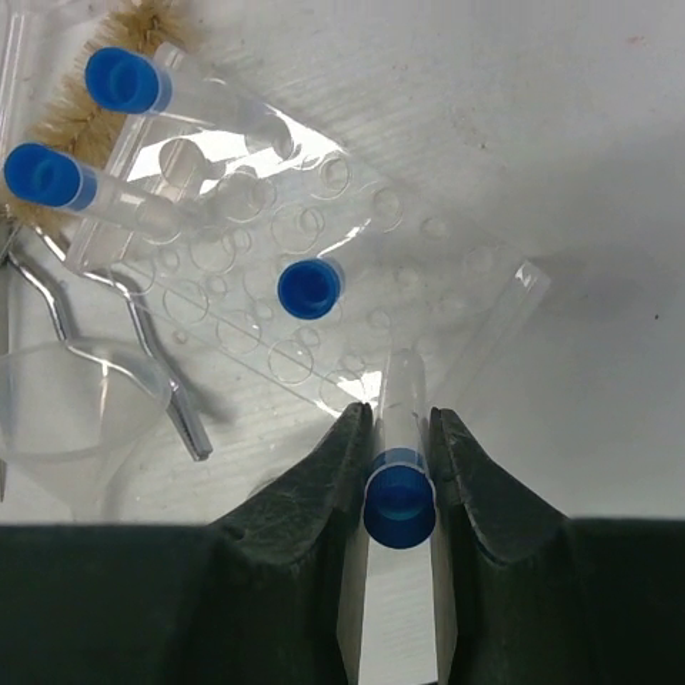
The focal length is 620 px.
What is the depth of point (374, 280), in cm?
22.5
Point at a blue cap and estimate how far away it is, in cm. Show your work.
Pixel: (308, 281)
Edge pixels: (277, 288), (340, 288)
Apparent size = 340 − 277 = 63 px
True size ≈ 1.4 cm
Depth = focal length × true size ÷ apparent size = 620 × 1.4 ÷ 63 = 13.8 cm
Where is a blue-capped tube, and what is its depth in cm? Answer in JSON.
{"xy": [397, 510], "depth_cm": 10.7}
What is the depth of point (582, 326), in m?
0.23
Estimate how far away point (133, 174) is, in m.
0.21
